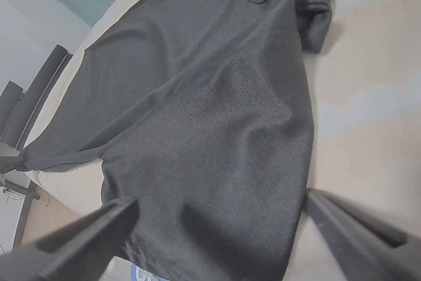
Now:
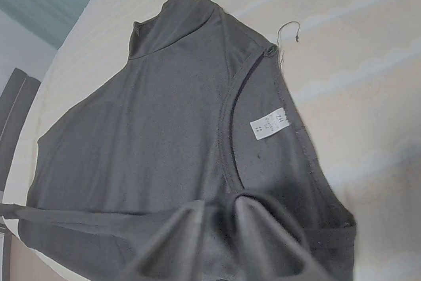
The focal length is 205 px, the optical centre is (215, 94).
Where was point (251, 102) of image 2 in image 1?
out of view
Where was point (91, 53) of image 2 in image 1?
[126, 8]
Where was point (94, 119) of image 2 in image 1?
[118, 42]
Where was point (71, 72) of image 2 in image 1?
[106, 28]
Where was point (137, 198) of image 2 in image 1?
[137, 77]
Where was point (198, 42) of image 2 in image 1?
out of view
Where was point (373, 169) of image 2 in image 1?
out of view
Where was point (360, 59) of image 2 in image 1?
out of view
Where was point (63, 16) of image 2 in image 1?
out of view
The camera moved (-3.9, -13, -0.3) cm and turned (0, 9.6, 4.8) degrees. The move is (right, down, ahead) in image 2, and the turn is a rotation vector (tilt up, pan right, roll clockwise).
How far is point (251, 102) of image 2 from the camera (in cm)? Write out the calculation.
In image 1: out of view, so can't triangulate
Estimated depth ≈ 20.3 cm
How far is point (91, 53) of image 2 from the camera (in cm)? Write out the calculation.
In image 1: (126, 8)
Lens distortion: too large to triangulate
Estimated depth ≈ 56.5 cm
